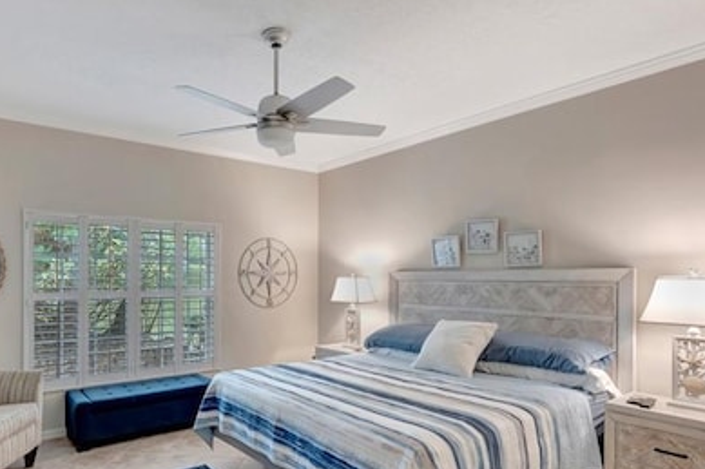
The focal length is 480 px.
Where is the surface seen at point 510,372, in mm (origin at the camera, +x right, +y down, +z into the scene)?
(1075, 991, 3511)

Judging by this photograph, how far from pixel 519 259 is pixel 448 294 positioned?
2.24ft

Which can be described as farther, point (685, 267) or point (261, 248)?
point (261, 248)

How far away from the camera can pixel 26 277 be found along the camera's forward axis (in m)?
3.59

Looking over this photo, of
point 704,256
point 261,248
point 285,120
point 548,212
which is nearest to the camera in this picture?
point 285,120

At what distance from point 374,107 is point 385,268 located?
1771 mm

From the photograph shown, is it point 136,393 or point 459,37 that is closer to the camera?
point 459,37

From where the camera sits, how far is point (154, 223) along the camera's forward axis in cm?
441

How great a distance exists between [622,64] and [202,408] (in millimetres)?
3659

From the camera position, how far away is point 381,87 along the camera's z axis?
12.1 ft

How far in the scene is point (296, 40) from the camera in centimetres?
286

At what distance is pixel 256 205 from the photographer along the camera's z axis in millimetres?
5311

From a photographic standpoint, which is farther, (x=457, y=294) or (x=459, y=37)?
(x=457, y=294)

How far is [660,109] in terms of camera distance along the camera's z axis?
355 cm

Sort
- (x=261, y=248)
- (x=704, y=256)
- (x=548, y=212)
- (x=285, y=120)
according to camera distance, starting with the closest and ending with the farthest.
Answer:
(x=285, y=120) < (x=704, y=256) < (x=548, y=212) < (x=261, y=248)

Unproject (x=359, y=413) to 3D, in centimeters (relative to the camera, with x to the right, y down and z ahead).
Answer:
(3, 96, 249)

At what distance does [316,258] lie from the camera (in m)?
5.95

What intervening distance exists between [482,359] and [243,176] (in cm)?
309

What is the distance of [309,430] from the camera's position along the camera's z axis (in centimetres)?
244

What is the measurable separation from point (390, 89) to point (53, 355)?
3.53m

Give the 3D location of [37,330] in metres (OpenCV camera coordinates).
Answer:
(-2.70, 0.82, 3.61)

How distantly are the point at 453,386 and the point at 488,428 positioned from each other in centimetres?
70

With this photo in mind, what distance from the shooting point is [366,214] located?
5.37 metres
